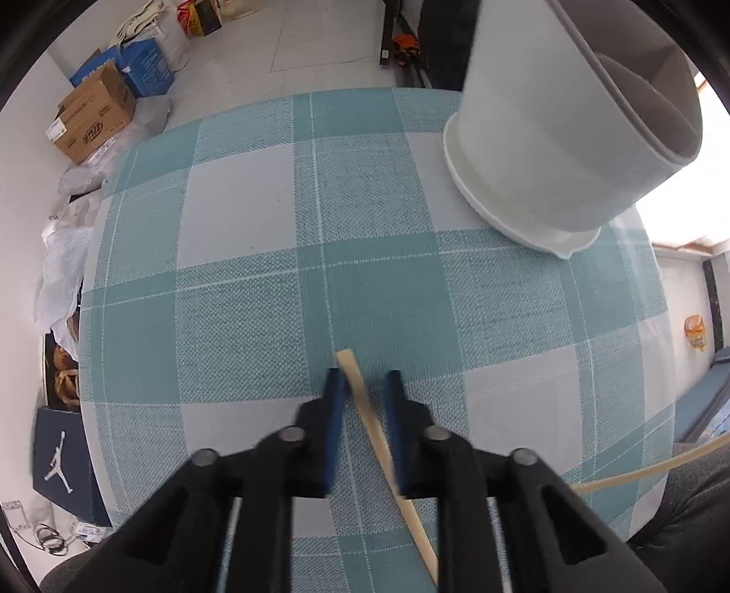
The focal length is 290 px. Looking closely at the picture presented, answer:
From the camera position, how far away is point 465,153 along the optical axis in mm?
129

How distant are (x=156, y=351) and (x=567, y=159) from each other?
203 mm

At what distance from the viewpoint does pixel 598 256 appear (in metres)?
0.14

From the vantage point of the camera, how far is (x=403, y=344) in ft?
0.42

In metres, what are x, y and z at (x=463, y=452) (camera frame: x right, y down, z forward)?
(0.026, 0.041, 0.064)

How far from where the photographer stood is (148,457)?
10.4 centimetres

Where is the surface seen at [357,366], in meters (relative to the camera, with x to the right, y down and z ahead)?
(-0.003, 0.031, 0.125)

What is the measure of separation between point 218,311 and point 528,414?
0.16 m

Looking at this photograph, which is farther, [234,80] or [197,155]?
[234,80]

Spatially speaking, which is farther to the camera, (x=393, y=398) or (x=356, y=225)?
(x=356, y=225)

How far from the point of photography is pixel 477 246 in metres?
0.14

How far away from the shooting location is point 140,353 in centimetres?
11.9

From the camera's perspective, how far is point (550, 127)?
0.07 meters

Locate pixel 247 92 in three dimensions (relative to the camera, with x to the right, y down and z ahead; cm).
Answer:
(-38.1, -67.5, 70.7)

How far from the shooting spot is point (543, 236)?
0.12 meters

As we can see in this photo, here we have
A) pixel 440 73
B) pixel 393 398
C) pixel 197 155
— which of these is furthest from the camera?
pixel 440 73

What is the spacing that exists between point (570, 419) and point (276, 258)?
18.1cm

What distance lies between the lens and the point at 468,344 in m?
0.13

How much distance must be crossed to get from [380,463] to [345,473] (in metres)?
0.02

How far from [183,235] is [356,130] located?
0.397 ft

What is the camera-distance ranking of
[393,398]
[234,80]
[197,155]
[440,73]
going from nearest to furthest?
[393,398] < [197,155] < [440,73] < [234,80]

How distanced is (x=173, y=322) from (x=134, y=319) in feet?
0.10

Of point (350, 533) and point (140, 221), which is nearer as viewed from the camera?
point (350, 533)
